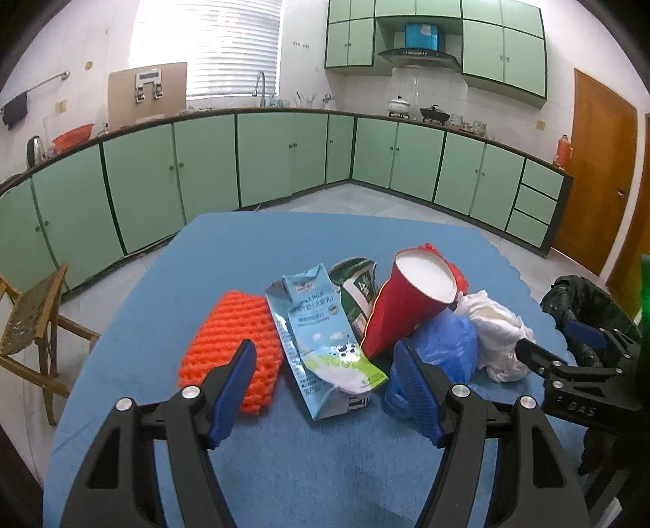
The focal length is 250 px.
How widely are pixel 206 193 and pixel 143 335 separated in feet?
4.720

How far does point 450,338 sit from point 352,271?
10.7 centimetres

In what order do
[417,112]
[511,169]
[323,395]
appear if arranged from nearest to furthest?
[323,395]
[511,169]
[417,112]

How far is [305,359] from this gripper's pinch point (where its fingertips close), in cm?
5.0

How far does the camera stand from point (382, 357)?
201mm

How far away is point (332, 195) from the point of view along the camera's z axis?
2.150 meters

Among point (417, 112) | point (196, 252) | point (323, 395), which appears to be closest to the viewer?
point (323, 395)

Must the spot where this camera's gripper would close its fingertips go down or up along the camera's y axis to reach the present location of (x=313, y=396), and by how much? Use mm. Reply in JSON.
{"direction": "down", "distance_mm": 45}

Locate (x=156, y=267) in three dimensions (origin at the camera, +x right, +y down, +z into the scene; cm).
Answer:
(-24.0, -1.3, 29.5)

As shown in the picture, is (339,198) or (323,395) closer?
(323,395)

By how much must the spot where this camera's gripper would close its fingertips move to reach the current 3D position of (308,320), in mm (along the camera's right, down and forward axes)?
(-13, 0, 62)

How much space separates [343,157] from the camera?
226.7 centimetres

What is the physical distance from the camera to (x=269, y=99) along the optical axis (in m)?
1.854

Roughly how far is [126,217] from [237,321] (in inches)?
54.28

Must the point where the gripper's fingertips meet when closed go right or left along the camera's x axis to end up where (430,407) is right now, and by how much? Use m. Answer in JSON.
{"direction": "right", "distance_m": 0.035}

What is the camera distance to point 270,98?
1.852 metres

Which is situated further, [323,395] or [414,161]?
[414,161]

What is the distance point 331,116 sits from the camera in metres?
1.878

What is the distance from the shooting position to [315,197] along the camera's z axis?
6.752 feet

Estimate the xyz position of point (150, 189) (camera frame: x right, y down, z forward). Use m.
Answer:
(-0.978, -0.488, 1.076)

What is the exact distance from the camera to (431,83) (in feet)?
6.004

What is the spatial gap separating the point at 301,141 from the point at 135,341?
1.942 m

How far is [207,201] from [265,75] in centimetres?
139.5

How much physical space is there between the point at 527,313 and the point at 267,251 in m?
0.375

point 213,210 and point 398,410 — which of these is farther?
point 213,210

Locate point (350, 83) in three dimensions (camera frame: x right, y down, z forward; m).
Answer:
(0.309, -2.359, 2.372)

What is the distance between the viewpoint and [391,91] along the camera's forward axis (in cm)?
213.9
